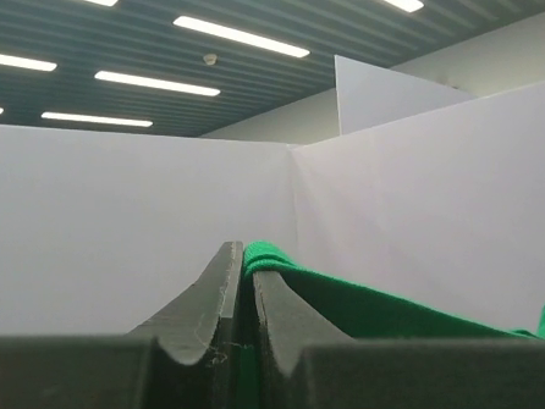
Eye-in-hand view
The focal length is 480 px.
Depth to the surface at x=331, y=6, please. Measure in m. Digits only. 3.166
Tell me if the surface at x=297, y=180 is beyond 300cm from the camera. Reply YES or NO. NO
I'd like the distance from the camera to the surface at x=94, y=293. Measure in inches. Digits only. 33.4
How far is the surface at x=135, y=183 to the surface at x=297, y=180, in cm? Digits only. 42.9
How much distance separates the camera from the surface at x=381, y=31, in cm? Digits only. 360.7
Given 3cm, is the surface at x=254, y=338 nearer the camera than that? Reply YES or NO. NO
